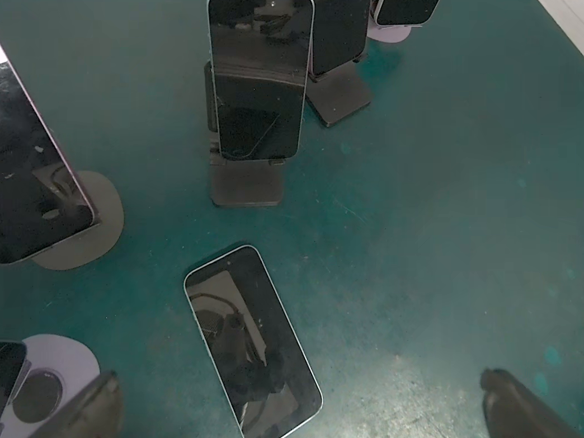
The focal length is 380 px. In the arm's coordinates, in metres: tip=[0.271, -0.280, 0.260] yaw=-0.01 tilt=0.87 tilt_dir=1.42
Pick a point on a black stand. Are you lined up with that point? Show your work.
Black stand: at (246, 182)
Where the gripper would land if lowered straight down: (247, 363)
Offset right in the image ≈ -0.009 m
Offset up in the image ≈ 0.153 m
Image right, in the arm's axes = (cos(yaw), sin(yaw)) = (cos(-0.01), sin(-0.01)) = (1.000, -0.010)
Image up, in the arm's axes = (-sin(yaw), cos(yaw)) = (0.010, 1.000)
Move = offset right × image right + offset up × image up = -0.009 × (1.000, -0.010) + 0.153 × (0.010, 1.000) = (-0.007, 0.153) m
Goal = tip + move = (0.271, -0.280) + (-0.007, 0.153) = (0.264, -0.127) m
Length of the move = √((-0.007)² + 0.153²) = 0.153 m
Lined up (within 0.02 m)? 0.153 ≥ 0.02, so no
